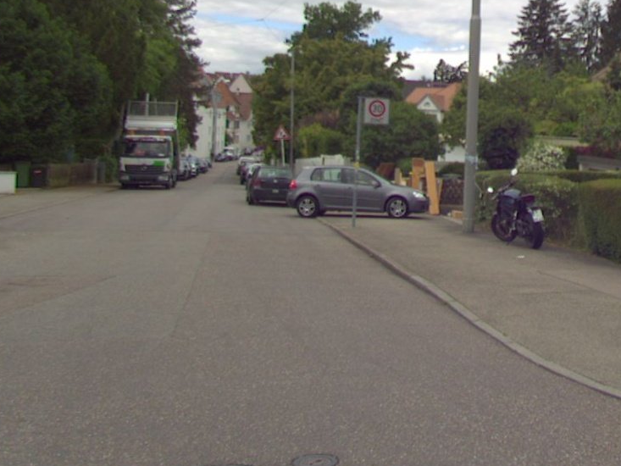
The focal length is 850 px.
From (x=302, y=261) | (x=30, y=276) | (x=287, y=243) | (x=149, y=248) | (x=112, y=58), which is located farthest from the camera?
(x=112, y=58)

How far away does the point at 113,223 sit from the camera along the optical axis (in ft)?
66.1

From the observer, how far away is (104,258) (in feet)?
42.2

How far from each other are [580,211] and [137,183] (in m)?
31.1

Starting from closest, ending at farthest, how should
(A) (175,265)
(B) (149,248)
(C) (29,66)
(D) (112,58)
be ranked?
1. (A) (175,265)
2. (B) (149,248)
3. (C) (29,66)
4. (D) (112,58)

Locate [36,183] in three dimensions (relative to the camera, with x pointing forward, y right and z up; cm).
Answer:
(3707, -1079, 209)

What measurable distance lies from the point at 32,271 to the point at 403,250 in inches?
223

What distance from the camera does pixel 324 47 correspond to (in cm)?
6668

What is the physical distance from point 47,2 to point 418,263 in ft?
119

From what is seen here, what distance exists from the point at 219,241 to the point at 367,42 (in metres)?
62.5

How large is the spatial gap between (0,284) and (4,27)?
2793 centimetres

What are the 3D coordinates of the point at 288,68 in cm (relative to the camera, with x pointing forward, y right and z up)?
(6985, -171, 1307)

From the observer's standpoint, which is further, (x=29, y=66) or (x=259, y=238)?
(x=29, y=66)

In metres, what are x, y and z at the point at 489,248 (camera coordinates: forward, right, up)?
(14.28, 3.06, -0.28)

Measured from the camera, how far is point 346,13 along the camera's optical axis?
7348cm

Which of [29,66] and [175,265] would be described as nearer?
[175,265]

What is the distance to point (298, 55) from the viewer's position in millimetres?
68890

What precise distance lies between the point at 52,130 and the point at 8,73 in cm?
302

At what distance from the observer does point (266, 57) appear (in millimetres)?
67669

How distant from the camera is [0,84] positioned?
3461 centimetres

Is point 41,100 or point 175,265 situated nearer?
point 175,265

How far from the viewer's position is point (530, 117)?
29.8 meters

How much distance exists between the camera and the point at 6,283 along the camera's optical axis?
10.3 meters
